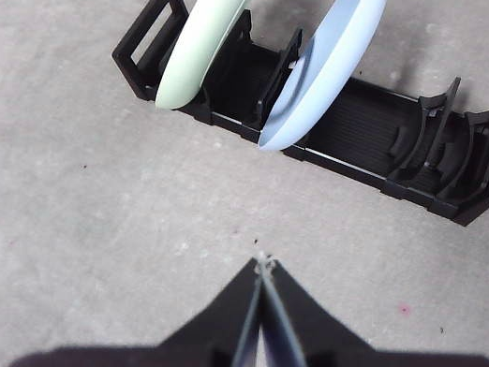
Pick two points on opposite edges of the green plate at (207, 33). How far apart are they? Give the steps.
Physical size ~ 3.8 cm
Edge pixels: (185, 22), (223, 43)
Size in pixels = sqrt((223 - 185)**2 + (43 - 22)**2) = 43 px
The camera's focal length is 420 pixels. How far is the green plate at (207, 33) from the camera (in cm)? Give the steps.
Distance = focal length * physical size / size in pixels = 420 * 3.8 / 43 = 37.1 cm
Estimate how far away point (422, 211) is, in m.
0.44
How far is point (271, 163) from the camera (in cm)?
47.2
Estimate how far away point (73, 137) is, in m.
0.50
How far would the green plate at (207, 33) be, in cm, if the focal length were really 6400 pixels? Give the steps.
Distance = focal length * physical size / size in pixels = 6400 * 3.8 / 43 = 565.6 cm
